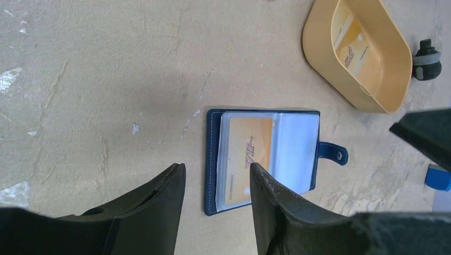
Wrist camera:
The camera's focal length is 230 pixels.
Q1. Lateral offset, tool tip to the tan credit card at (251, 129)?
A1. 3.0 cm to the right

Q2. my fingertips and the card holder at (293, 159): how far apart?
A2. around 14.3 cm

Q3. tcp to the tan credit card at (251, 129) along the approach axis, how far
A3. around 7.2 cm

